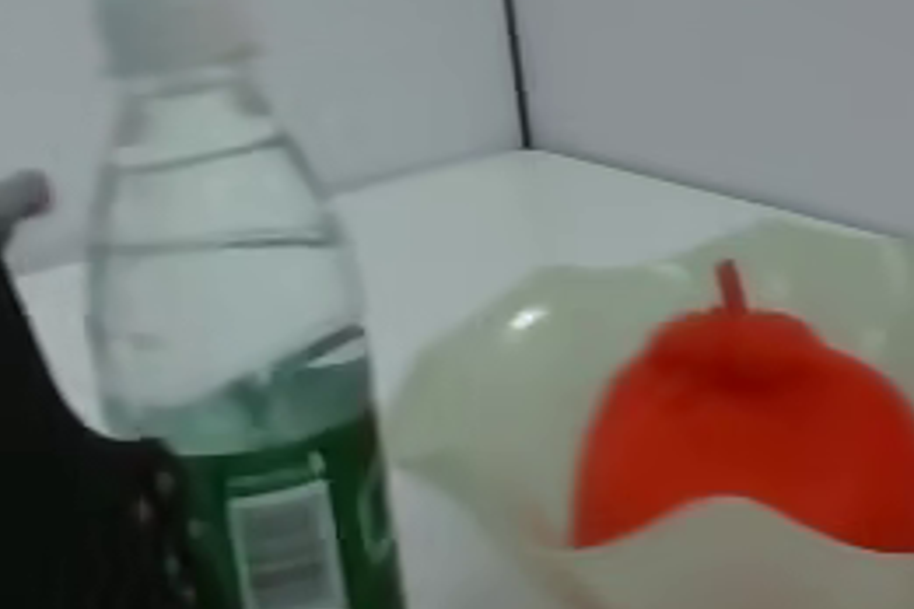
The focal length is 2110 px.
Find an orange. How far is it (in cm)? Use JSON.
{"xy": [751, 439], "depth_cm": 48.7}
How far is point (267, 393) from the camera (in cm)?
43.6
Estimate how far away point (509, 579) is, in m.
0.556
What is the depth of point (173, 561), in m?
0.380
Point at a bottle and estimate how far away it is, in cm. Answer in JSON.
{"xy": [243, 432], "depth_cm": 43.6}
